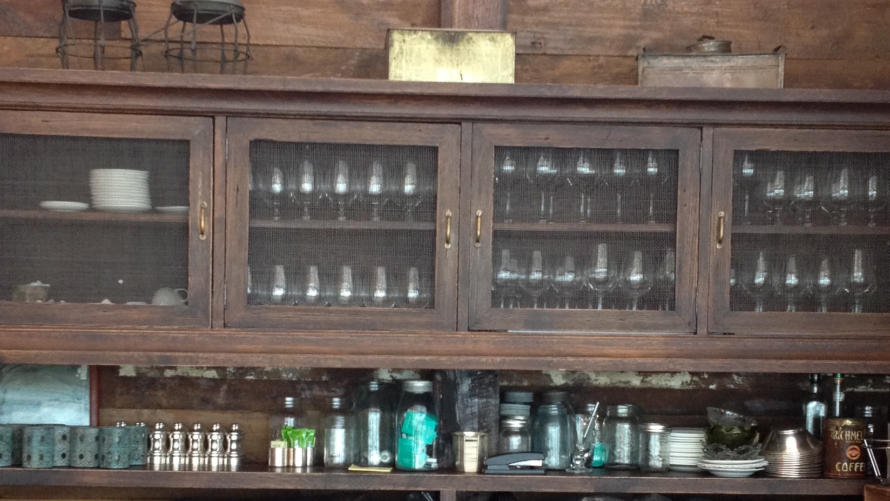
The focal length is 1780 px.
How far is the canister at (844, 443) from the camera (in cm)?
439.2
